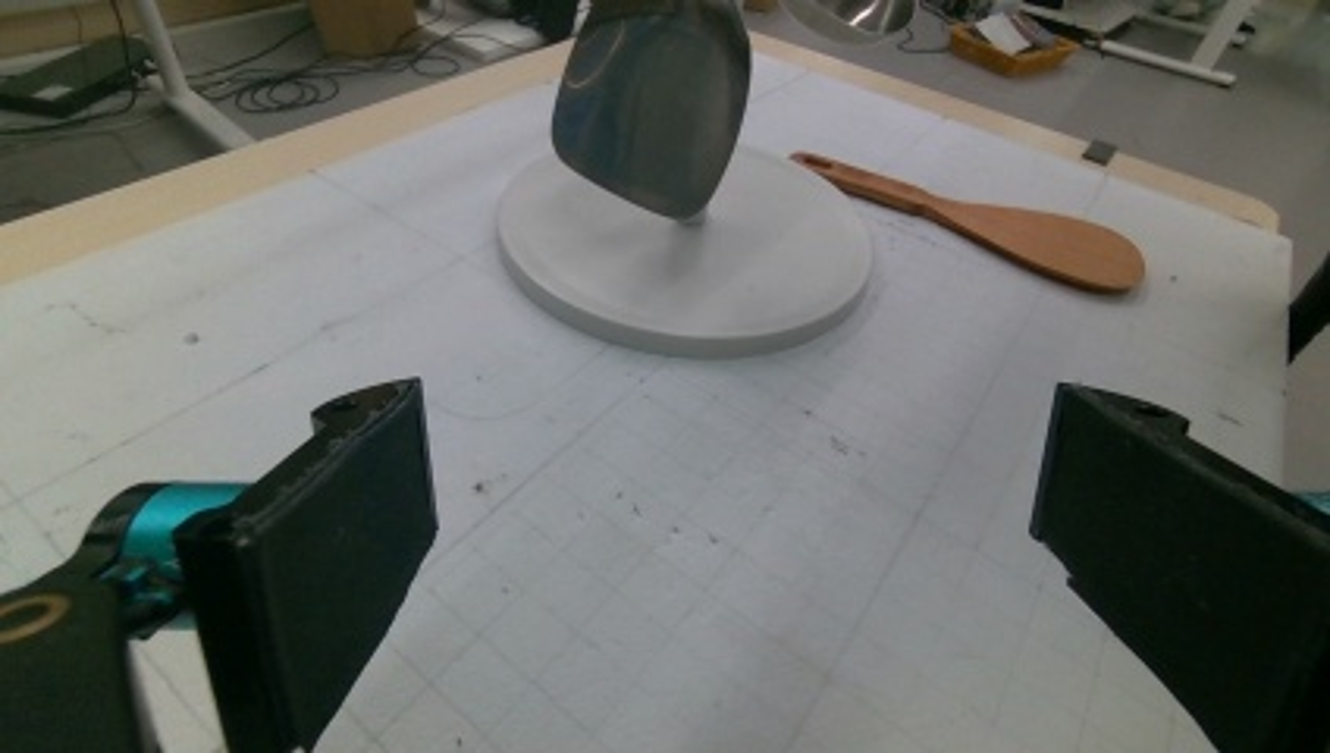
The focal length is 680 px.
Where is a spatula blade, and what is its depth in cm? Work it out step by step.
Pixel: (654, 101)
Edges: (570, 65), (742, 122)
Size in the image = √((742 − 570)² + (122 − 65)²) = 181 px
Actual size ≈ 7.8 cm
Distance = focal length × actual size / size in the image = 680 × 7.8 / 181 = 29.3 cm
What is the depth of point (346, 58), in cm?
193.6
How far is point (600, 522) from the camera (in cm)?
24.9
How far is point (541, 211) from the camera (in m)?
0.370
